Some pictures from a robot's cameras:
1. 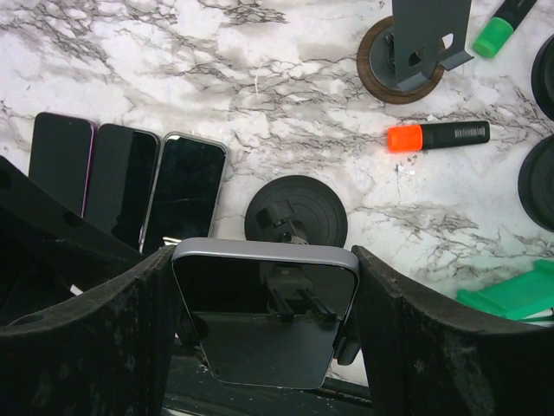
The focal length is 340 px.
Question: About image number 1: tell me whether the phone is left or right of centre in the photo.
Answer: Left

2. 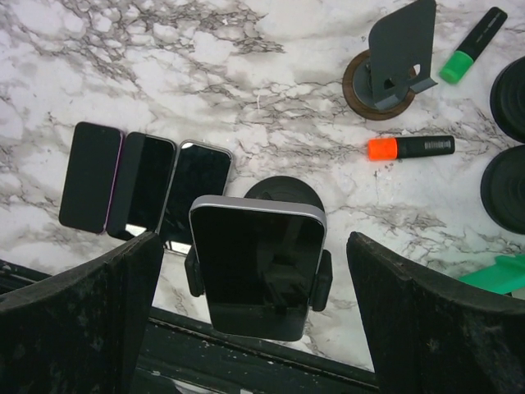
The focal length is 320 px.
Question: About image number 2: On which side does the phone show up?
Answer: Left

